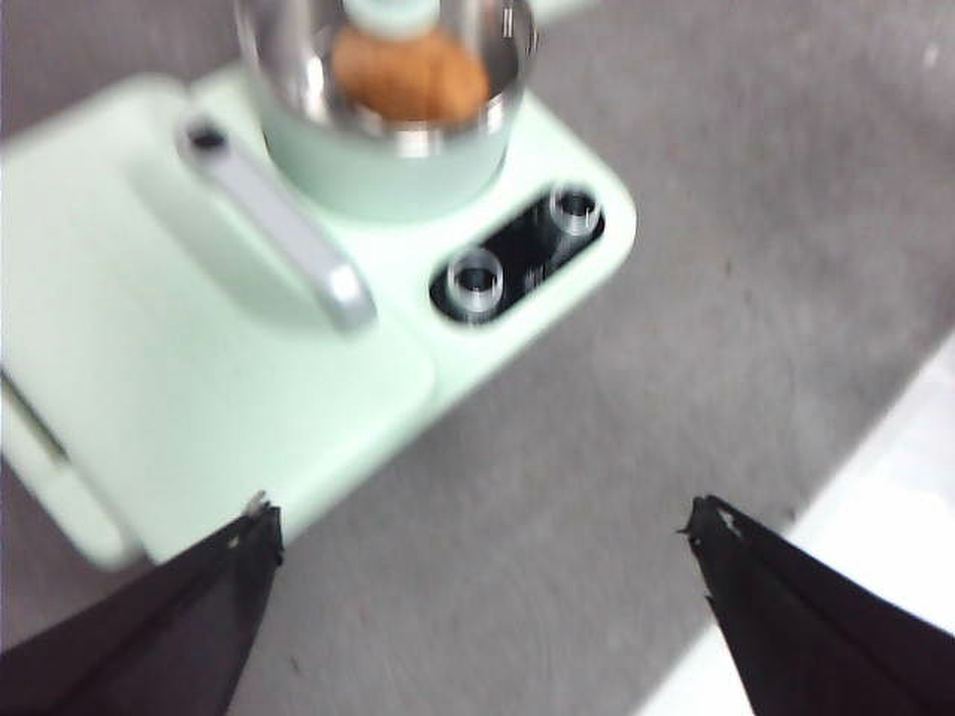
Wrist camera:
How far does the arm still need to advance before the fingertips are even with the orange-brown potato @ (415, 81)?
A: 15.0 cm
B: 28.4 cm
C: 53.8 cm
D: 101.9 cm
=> B
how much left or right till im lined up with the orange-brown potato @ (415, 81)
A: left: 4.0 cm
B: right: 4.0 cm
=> A
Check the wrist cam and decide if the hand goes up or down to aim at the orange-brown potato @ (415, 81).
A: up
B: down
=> A
